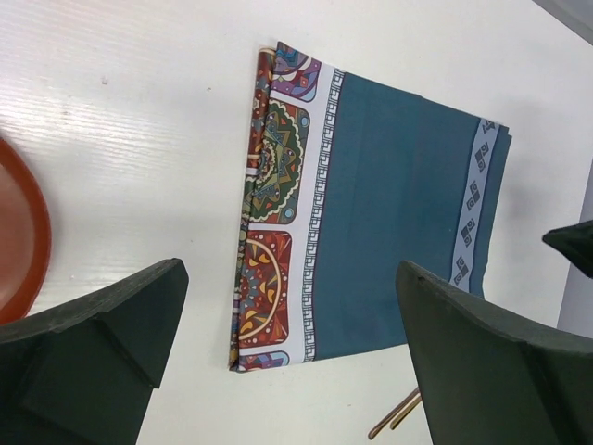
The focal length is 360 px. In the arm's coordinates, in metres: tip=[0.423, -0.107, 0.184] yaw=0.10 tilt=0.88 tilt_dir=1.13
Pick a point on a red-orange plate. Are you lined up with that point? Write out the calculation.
Red-orange plate: pixel (25, 229)
Going straight down, the gripper lands at: (182, 212)
Gap right in the image: about -0.104 m
Gap up in the image: about -0.004 m
Image right, in the arm's axes = (cos(yaw), sin(yaw)) = (cos(0.10), sin(0.10)) = (0.995, 0.100)
Image up, in the arm's axes = (-sin(yaw), cos(yaw)) = (-0.100, 0.995)
Move = gap right * image right + gap up * image up = -0.104 * (0.995, 0.100) + (-0.004) * (-0.100, 0.995) = (-0.103, -0.014) m
New position = tip + move = (0.423, -0.107) + (-0.103, -0.014) = (0.320, -0.121) m
Distance to move = sqrt((-0.103)^2 + (-0.014)^2) = 0.104 m
Lined up (within 0.02 m)? 0.104 >= 0.02, so no
